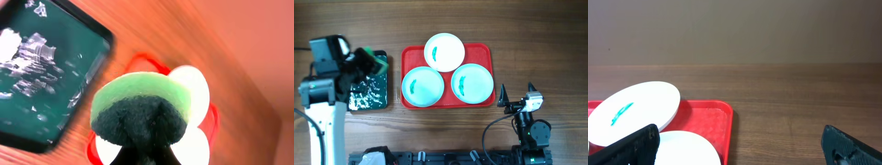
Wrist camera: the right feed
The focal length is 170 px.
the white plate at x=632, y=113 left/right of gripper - left
